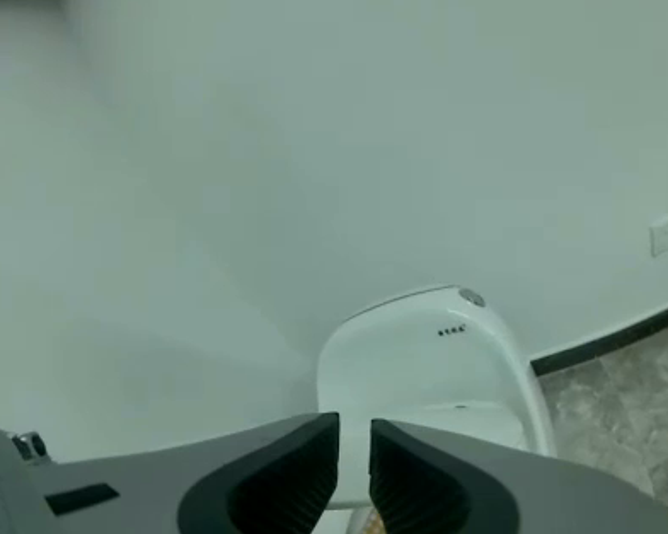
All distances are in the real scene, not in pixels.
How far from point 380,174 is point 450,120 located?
188 millimetres

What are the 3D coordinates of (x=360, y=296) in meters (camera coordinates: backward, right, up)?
(-0.733, 0.076, -0.084)

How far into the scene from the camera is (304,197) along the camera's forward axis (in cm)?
65.3

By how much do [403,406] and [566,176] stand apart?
1.884 feet

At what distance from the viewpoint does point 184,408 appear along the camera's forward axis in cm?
58.9

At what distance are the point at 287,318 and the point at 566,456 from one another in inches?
36.58

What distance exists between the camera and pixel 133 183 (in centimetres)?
73.1

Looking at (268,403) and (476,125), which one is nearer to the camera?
(476,125)

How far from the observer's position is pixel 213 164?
0.696m

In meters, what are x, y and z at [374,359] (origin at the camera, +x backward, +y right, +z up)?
(-0.416, 0.067, -0.158)

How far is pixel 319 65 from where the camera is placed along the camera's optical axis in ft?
1.608

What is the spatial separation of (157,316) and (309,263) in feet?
1.500

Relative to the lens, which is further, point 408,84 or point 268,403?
point 268,403

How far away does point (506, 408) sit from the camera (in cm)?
27.9

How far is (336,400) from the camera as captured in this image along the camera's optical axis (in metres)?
0.455

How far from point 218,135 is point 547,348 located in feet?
3.633

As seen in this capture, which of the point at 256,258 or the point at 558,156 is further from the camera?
the point at 256,258

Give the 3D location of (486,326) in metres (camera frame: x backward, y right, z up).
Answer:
(-0.314, 0.213, -0.081)

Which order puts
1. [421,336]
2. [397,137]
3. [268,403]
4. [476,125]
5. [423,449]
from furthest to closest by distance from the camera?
[268,403], [397,137], [476,125], [421,336], [423,449]

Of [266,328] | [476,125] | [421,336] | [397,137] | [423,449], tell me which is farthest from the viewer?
[266,328]

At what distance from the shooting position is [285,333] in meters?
0.903

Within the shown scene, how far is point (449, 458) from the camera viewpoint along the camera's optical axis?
61mm

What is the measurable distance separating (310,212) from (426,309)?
418mm
